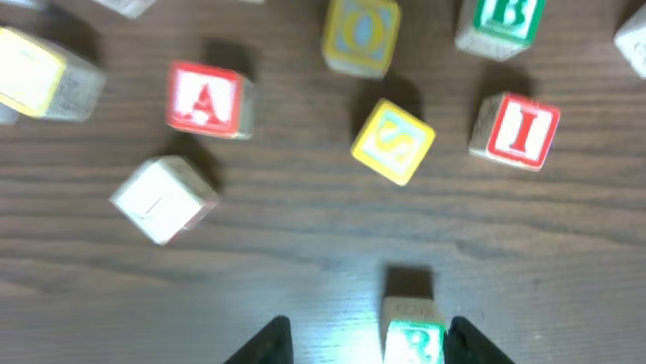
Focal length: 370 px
Could you work out how far sideways the hand needs to shift to line up with the yellow-faced block at x=32, y=66? No need to be exact. Don't use digits.
Fifteen centimetres to the left
The wooden cube at x=361, y=26 — how far ahead of the fingertips along the approach axis? No need to be exact. Don't use digits.
Eleven centimetres
Project the fingertip-to-yellow-faced block at x=32, y=66 vector onto the approach axis: how long is it? No need to be exact. Don't use digits.
Ten centimetres
